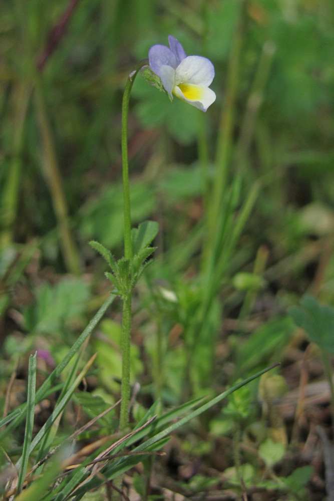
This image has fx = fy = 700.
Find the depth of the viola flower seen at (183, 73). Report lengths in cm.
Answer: 14.2 centimeters or so.
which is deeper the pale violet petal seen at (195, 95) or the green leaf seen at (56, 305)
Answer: That would be the green leaf.
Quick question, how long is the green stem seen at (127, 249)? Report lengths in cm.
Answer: 7.8 centimeters.
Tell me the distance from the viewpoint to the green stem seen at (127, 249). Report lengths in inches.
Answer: Looks like 5.8 inches.
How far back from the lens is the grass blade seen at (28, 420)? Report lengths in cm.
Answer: 14.3 centimeters or so.
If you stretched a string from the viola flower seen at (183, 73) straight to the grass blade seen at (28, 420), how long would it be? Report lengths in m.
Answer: It's about 0.078 meters.
